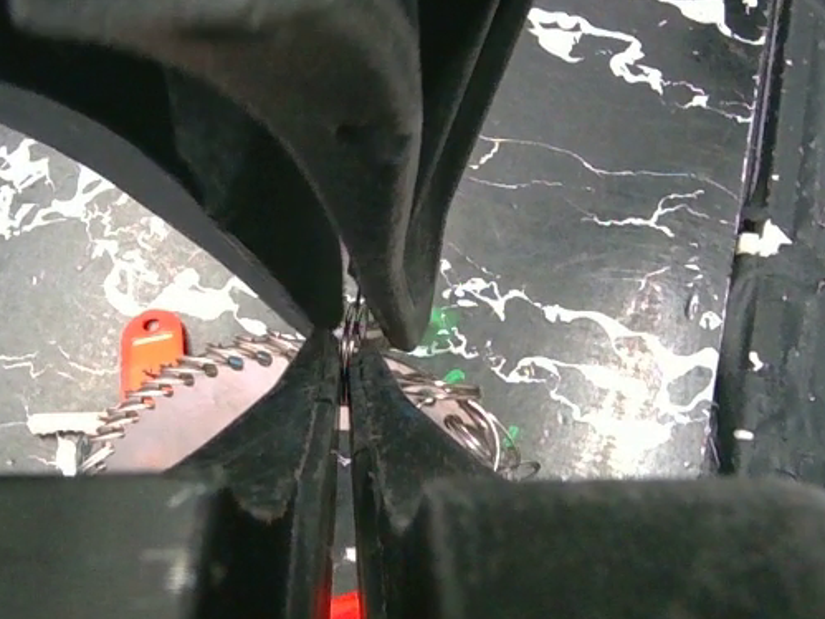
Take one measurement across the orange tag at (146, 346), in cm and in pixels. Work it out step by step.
Physical size ≈ 2.5 cm
Edges: (121, 365), (179, 322)
Apparent size = √((179 − 121)² + (365 − 322)²) = 72 px
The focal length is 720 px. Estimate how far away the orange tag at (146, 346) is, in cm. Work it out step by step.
Distance from the camera = focal length × physical size ÷ apparent size = 720 × 2.5 ÷ 72 = 25.0 cm
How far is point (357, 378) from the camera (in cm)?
11.3
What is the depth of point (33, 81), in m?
0.078
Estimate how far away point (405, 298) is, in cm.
12.0
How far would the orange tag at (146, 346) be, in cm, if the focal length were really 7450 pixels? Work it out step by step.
Distance from the camera = focal length × physical size ÷ apparent size = 7450 × 2.5 ÷ 72 = 258.7 cm
